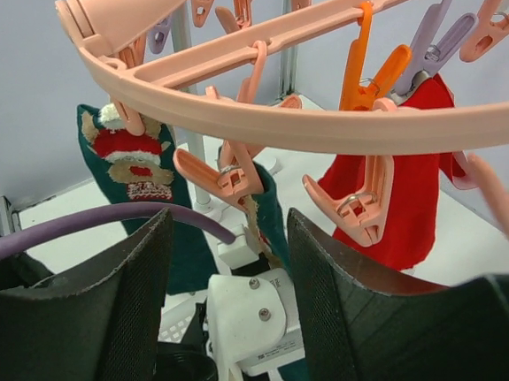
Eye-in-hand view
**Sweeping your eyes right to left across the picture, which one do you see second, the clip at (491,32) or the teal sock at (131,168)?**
the teal sock

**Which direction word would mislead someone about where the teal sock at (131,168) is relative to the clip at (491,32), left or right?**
right

